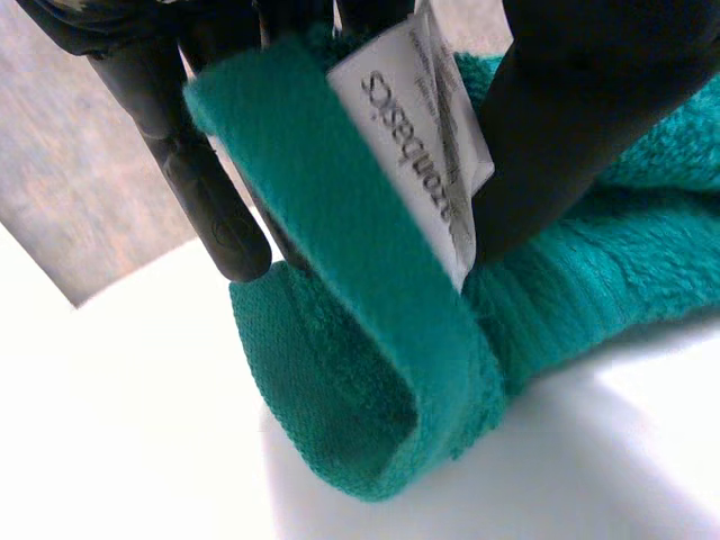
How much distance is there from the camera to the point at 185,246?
0.594 metres

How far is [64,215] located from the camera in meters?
0.564

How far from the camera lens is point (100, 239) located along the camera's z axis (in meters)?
0.584

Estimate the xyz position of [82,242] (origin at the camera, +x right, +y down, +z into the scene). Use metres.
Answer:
(-0.368, -0.041, 0.579)

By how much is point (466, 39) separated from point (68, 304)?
2.131ft

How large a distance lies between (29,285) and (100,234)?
10.2 centimetres

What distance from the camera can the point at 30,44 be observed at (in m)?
0.500

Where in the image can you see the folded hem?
[371, 372]

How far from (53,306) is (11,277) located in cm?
5.8

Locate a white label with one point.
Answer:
(422, 125)

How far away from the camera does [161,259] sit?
0.594m

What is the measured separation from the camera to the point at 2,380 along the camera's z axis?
0.405 m

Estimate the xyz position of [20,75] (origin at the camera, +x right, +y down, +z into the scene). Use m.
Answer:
(-0.394, -0.229, 0.507)

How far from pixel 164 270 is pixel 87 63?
0.260m

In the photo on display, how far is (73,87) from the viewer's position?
20.57 inches

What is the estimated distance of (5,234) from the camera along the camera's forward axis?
0.532 metres
